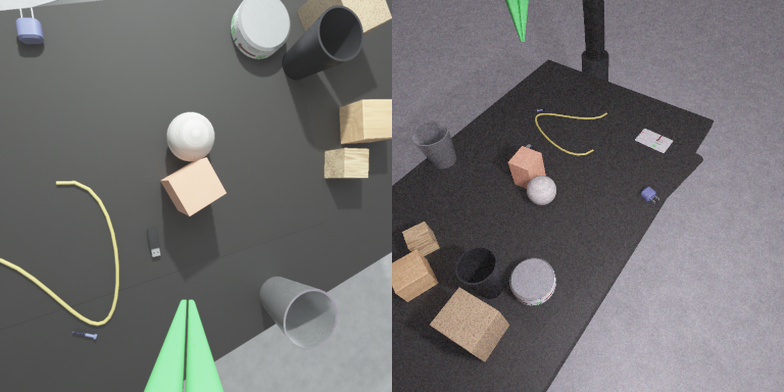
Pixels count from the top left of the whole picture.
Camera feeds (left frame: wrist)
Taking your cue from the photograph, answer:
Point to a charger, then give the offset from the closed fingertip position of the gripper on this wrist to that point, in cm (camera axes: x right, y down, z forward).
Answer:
(29, 29), offset (-20.2, -25.3, 22.9)

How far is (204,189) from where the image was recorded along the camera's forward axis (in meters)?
0.36

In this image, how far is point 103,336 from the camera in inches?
16.44

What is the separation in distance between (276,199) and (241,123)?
135 mm

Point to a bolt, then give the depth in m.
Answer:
(85,334), 0.407 m

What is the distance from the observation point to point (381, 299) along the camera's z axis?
1.44m

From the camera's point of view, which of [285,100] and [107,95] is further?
[285,100]

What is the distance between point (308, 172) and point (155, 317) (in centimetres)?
34.0

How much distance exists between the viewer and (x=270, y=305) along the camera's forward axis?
428mm

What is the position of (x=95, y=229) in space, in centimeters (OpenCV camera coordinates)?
(-14.2, 4.7, 40.8)

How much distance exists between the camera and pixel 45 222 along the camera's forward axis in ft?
1.28

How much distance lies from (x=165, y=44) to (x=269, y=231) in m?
0.33

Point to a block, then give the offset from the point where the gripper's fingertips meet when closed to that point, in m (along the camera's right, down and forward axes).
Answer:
[193,187], offset (0.001, -0.058, 0.231)

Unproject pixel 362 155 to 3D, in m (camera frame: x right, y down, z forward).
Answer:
(0.264, -0.064, 0.460)

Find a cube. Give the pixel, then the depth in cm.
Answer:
[346,163], 45.3 cm

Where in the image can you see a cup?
(303,314)

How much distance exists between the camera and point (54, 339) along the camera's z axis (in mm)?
402

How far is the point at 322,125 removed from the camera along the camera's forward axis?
49.2 cm

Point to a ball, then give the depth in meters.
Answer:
(190, 136), 0.369 meters

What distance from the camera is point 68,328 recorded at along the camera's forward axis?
1.330ft

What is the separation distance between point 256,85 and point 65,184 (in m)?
0.32

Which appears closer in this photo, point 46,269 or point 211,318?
point 46,269
